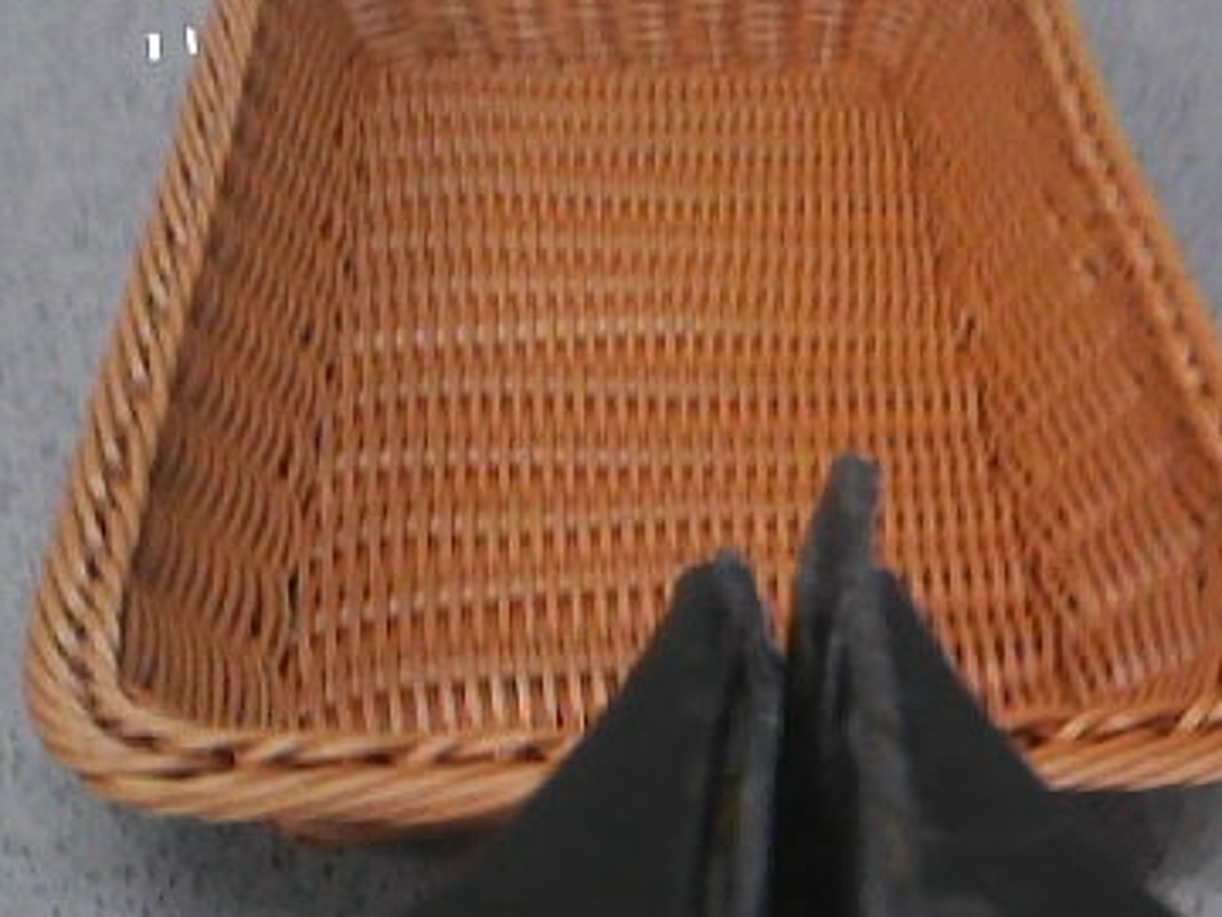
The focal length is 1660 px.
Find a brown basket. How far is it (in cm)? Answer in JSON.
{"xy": [605, 195], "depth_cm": 49.0}
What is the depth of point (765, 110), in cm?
53.4
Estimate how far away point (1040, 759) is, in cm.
29.0
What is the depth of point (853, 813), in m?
0.09
